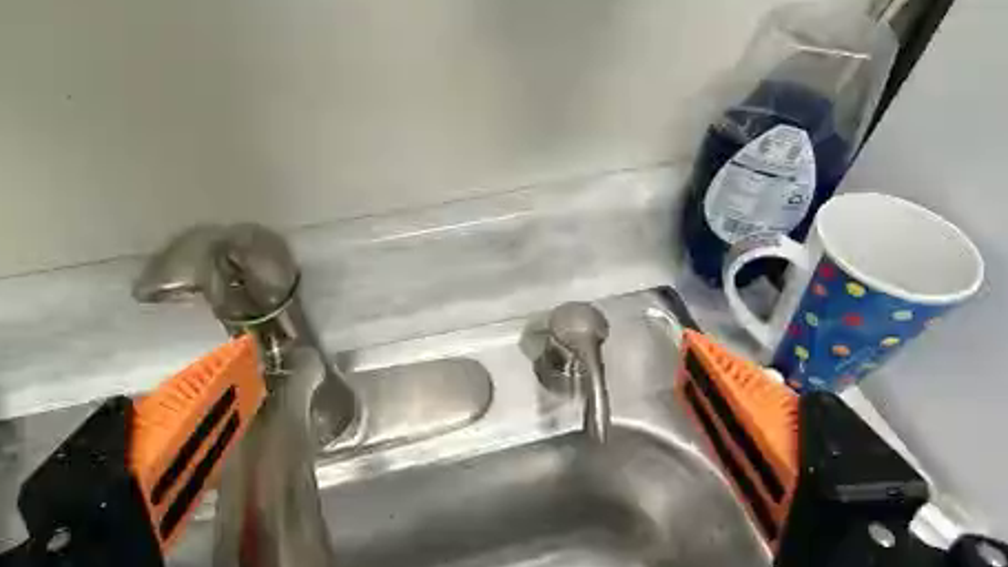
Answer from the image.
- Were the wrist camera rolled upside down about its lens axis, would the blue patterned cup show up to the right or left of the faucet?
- Left.
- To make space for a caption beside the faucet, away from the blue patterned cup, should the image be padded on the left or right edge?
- Left.
